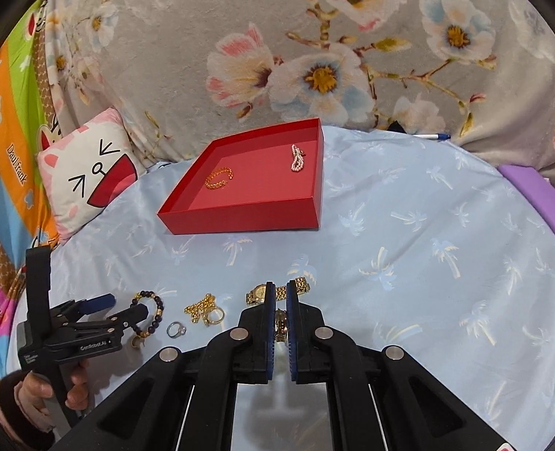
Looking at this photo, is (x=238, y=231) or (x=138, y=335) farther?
(x=238, y=231)

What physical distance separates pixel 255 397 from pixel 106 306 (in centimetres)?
23.8

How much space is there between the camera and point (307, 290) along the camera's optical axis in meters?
0.22

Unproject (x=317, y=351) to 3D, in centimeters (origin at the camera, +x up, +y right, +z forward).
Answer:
(-4.3, 1.4, 6.9)

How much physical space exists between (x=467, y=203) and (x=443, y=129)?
9.43 inches

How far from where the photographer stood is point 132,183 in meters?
0.58

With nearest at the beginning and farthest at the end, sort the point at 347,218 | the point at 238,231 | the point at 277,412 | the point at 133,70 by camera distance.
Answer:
the point at 277,412, the point at 347,218, the point at 238,231, the point at 133,70

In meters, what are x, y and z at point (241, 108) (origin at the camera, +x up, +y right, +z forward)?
(0.282, -0.087, 0.489)

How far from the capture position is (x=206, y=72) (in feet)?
1.38

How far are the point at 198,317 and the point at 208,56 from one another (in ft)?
1.67

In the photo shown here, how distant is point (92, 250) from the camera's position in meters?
0.38

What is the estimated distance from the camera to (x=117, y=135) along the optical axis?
562 mm

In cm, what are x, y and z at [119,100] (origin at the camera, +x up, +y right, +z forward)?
(40.6, -50.9, 51.6)

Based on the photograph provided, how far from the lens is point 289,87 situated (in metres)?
0.42

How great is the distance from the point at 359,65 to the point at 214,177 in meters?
0.38

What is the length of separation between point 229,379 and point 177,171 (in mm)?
578

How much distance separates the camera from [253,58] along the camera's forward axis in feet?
1.25

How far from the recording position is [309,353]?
0.07 metres

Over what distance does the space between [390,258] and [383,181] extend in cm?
14.0

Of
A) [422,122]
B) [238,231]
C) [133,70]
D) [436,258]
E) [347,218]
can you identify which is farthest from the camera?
[133,70]

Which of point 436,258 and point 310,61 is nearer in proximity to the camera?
point 436,258

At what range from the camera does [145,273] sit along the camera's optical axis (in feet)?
0.95

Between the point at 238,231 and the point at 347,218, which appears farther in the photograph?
the point at 238,231
